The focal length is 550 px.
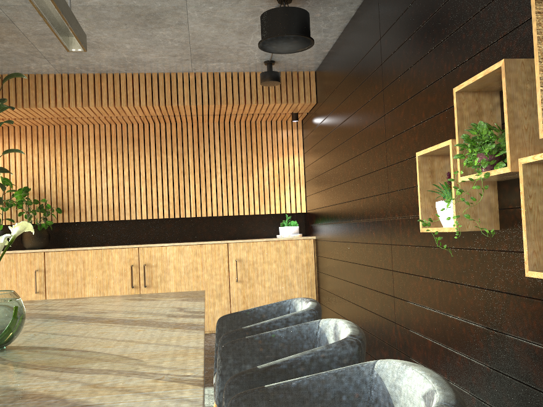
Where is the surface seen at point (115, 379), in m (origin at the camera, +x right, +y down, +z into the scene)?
(-0.50, 0.56, 1.74)

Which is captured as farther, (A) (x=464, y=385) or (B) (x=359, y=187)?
(B) (x=359, y=187)

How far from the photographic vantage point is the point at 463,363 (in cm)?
337

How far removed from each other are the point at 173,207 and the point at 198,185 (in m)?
0.50

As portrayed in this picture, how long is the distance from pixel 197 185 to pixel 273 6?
3599 millimetres

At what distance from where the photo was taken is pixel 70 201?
26.2 feet

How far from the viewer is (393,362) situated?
5.83ft

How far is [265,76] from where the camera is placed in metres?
6.76

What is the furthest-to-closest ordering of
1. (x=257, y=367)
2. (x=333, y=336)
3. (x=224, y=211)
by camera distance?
(x=224, y=211)
(x=333, y=336)
(x=257, y=367)

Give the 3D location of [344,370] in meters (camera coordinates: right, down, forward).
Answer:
(0.25, 0.57, 1.85)

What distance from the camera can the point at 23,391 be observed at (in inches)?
64.6

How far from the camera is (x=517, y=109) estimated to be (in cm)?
237

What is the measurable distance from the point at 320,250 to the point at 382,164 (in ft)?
9.55

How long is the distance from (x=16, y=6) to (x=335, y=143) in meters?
3.53

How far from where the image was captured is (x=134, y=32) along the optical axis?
569 centimetres

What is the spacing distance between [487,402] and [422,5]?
103 inches

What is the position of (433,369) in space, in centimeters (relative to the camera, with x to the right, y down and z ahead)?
(114, 117, 383)

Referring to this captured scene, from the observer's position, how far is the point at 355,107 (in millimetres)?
5548

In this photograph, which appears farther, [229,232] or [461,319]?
[229,232]

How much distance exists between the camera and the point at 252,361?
2.72 metres

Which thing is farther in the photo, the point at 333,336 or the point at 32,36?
the point at 32,36

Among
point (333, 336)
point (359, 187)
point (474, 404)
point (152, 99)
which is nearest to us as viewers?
point (333, 336)

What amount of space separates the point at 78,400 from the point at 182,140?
23.4ft
